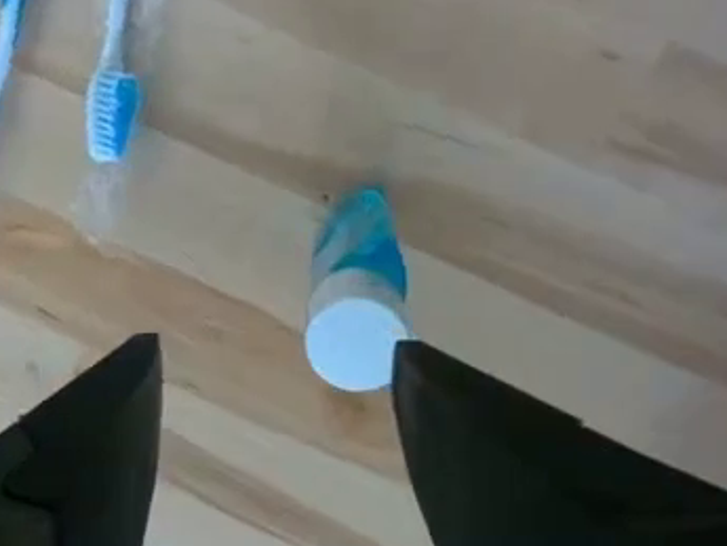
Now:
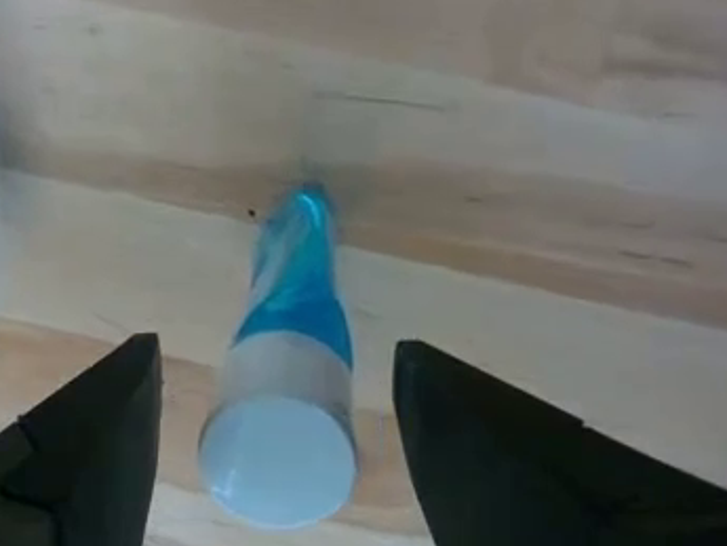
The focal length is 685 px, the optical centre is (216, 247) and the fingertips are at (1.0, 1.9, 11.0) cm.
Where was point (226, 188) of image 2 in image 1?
[309, 175]
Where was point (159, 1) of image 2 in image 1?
[294, 27]
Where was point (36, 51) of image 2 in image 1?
[195, 44]
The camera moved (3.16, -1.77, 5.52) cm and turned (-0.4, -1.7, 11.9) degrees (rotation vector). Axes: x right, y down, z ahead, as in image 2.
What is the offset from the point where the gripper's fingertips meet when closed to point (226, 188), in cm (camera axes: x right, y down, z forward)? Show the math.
In image 1: (309, 175)
Lens distortion: small
Corrected for the turn = (309, 175) rotated by (0.4, 1.7, -11.9) degrees = (312, 150)
Disparity in x = 312 − 226 = 86 px
Pixels from centre = 312 − 216 = 96 px
Depth = (focal length × move right − pixels from centre × move ahead) ÷ disparity = (685 × 3.16 − 96 × 5.52) ÷ 86 = (2164.6 − 529.92) ÷ 86 = 1634.68 ÷ 86 = 19.0 cm
Right of the camera = (x − centre x) × depth ÷ focal length = (226 − 216) × 19.0 ÷ 685 = 0.3 cm
Down from the camera = (y − centre y) × depth ÷ focal length = (188 − 247) × 19.0 ÷ 685 = -1.6 cm
From the fingertips = (right, down, depth) − fingertips = (0.3, -1.6, 19.0) − (1.0, 1.9, 11.0) = (-0.7, -3.5, 8.0) cm
Between the fingers? no
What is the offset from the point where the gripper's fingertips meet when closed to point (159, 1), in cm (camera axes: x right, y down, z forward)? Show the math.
In image 1: (294, 27)
Lens distortion: small
Corrected for the turn = (294, 27) rotated by (0.4, 1.7, -11.9) degrees = (267, 8)
Disparity in x = 267 − 159 = 108 px
Pixels from centre = 267 − 216 = 51 px
Depth = (focal length × move right − pixels from centre × move ahead) ÷ disparity = (685 × 3.16 − 51 × 5.52) ÷ 108 = (2164.6 − 281.52) ÷ 108 = 1883.08 ÷ 108 = 17.4 cm
Right of the camera = (x − centre x) × depth ÷ focal length = (159 − 216) × 17.4 ÷ 685 = -1.4 cm
Down from the camera = (y − centre y) × depth ÷ focal length = (1 − 247) × 17.4 ÷ 685 = -6.2 cm
From the fingertips = (right, down, depth) − fingertips = (-1.4, -6.2, 17.4) − (1.0, 1.9, 11.0) = (-2.4, -8.1, 6.4) cm
Between the fingers? no
